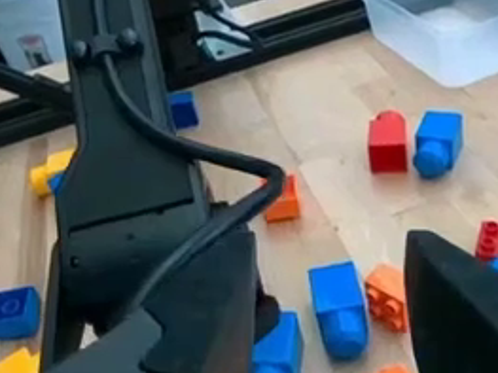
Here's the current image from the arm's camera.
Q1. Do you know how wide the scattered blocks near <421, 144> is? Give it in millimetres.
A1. Probably around 40 millimetres.

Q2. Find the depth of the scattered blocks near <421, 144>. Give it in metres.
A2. That's 0.511 metres.

